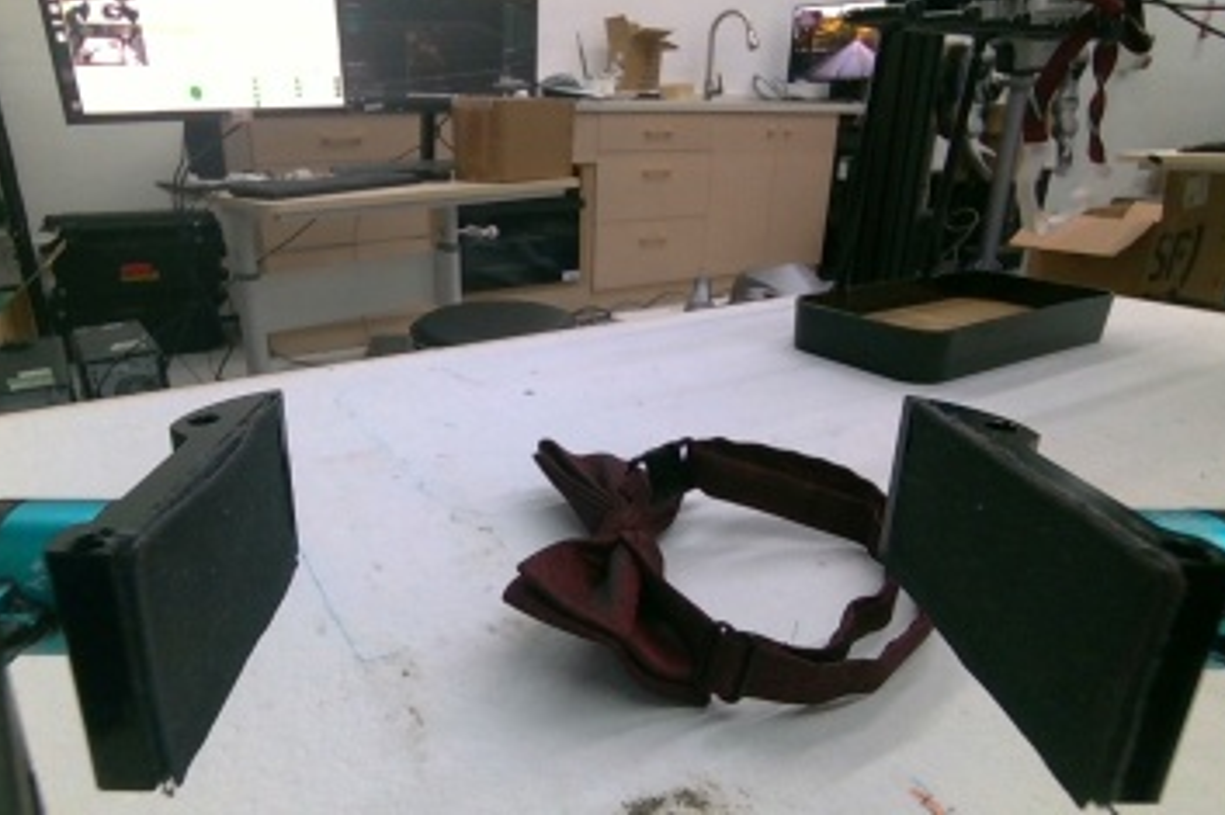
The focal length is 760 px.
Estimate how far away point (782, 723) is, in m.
0.180
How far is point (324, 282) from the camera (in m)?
1.966
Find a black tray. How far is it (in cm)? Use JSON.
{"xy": [910, 345], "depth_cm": 40.2}
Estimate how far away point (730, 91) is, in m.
3.303
